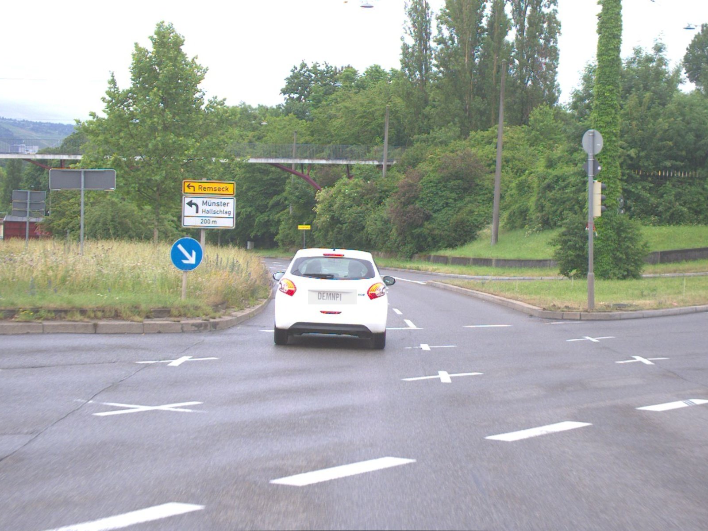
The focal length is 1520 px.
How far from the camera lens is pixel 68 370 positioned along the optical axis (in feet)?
56.3

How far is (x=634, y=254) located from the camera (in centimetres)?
5650

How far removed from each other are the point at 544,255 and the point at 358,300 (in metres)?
53.4

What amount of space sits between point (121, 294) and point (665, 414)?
13943 millimetres

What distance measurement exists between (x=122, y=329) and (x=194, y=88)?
1716 inches

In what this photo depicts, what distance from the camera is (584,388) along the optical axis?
57.4ft

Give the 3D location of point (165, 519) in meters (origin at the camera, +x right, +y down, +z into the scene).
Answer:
(-1.05, 1.40, 8.43)

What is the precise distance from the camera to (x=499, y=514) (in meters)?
8.92

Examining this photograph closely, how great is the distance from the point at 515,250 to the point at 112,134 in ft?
76.4

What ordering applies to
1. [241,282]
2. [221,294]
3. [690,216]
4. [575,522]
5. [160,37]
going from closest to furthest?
[575,522] < [221,294] < [241,282] < [160,37] < [690,216]

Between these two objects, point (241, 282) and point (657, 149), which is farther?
point (657, 149)

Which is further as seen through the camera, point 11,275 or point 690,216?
point 690,216

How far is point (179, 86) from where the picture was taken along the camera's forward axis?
2567 inches

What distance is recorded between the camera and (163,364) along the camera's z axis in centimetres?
1858

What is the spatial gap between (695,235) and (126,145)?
27.1m

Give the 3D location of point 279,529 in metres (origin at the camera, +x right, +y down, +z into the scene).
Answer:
(-0.40, 1.42, 8.23)

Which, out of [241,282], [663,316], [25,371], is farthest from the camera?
[663,316]

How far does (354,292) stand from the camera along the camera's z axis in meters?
21.5

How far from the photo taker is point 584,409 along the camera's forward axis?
15368mm

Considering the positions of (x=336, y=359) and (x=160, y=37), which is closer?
(x=336, y=359)

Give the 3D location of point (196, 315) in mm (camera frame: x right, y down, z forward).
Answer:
(-2636, 833, 25343)

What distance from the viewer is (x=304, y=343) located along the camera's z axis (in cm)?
2340

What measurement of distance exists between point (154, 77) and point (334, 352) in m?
46.0
